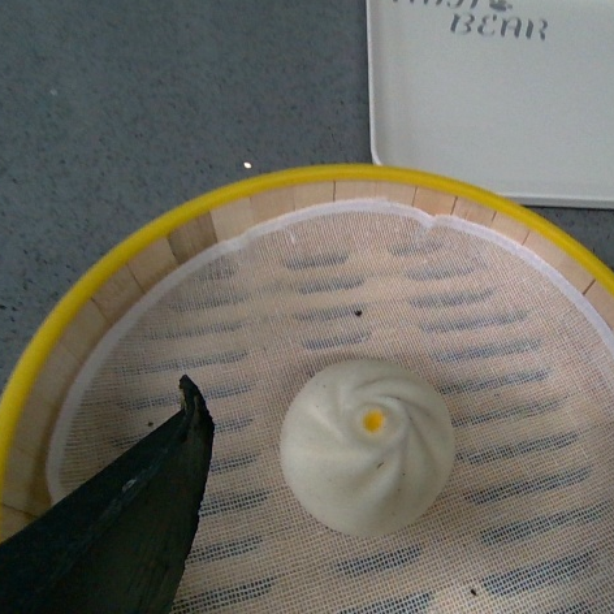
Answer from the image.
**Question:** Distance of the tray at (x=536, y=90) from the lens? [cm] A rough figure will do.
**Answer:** 36 centimetres

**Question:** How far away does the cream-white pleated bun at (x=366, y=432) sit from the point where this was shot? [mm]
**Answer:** 154 millimetres

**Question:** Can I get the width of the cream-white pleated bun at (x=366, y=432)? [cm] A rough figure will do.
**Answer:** 5 centimetres

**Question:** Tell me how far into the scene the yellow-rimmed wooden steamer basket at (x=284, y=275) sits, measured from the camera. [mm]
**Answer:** 220 millimetres

